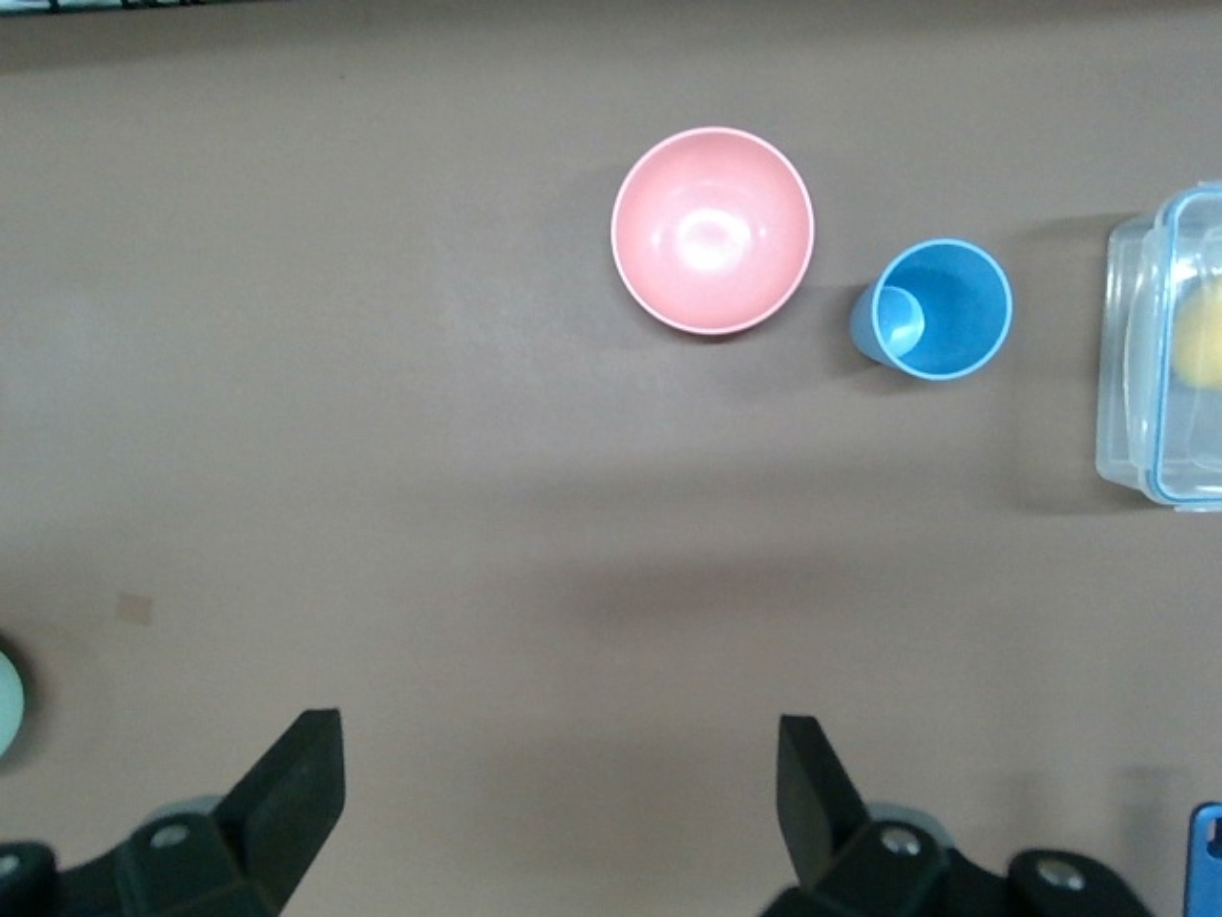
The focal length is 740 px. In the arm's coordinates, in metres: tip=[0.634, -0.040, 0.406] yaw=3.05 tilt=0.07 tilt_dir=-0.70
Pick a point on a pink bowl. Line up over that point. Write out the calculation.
Pink bowl: pixel (715, 218)
Going straight down, the gripper lands at: (626, 497)
Offset right in the picture ≈ 0.068 m
Offset up in the picture ≈ 0.205 m
Picture right, in the arm's axes = (cos(yaw), sin(yaw)) = (cos(3.05), sin(3.05)) = (-0.996, 0.091)
Picture up, in the arm's axes = (-sin(yaw), cos(yaw)) = (-0.091, -0.996)
Move = offset right × picture right + offset up × picture up = 0.068 × (-0.996, 0.091) + 0.205 × (-0.091, -0.996) = (-0.086, -0.198) m
New position = tip + move = (0.634, -0.040) + (-0.086, -0.198) = (0.548, -0.238) m
Distance to move = √((-0.086)² + (-0.198)²) = 0.216 m
Lined up already (within 0.02 m)? 0.216 ≥ 0.02, so no
